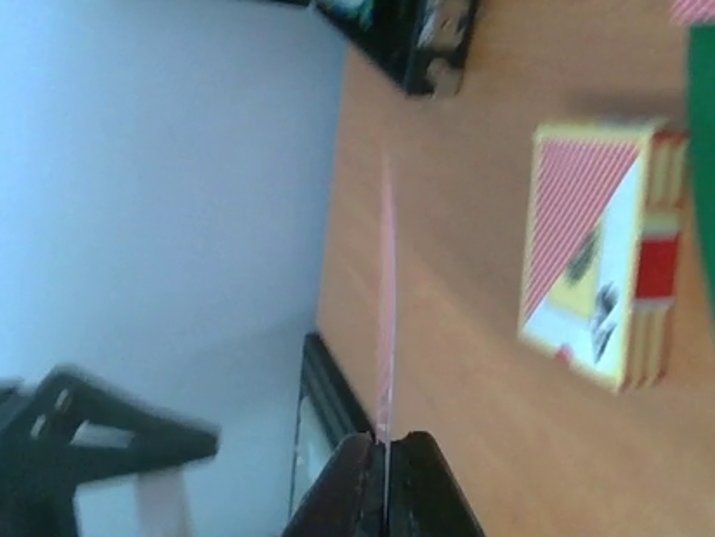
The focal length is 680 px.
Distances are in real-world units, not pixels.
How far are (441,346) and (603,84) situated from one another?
0.197 meters

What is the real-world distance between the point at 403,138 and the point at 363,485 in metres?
0.399

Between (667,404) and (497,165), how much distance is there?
0.488 ft

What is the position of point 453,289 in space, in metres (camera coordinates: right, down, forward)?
(0.056, 0.012, 0.396)

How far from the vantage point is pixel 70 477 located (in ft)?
0.813

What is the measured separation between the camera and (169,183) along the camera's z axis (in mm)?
617

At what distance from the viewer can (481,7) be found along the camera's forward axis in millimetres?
352

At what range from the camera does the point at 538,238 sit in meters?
0.281

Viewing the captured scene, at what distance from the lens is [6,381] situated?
2.148 ft

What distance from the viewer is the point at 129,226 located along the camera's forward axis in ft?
2.049

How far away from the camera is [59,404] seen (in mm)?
272

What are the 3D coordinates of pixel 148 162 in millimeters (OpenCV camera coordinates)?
(-184, -94, 604)

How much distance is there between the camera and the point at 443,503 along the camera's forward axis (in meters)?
0.069

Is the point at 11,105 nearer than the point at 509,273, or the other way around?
the point at 509,273

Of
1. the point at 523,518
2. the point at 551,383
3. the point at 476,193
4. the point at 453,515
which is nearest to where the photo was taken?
the point at 453,515

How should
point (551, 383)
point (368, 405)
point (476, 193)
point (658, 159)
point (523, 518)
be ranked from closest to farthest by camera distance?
point (658, 159) → point (551, 383) → point (523, 518) → point (476, 193) → point (368, 405)

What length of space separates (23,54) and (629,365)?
1.675 ft

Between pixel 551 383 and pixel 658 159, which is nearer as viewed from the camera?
pixel 658 159

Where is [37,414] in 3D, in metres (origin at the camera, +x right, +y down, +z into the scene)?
(-0.119, 0.054, 0.261)

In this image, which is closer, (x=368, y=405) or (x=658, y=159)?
(x=658, y=159)

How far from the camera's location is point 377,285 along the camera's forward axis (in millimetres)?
510

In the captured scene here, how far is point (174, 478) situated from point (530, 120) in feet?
0.715

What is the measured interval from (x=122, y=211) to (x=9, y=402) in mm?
366
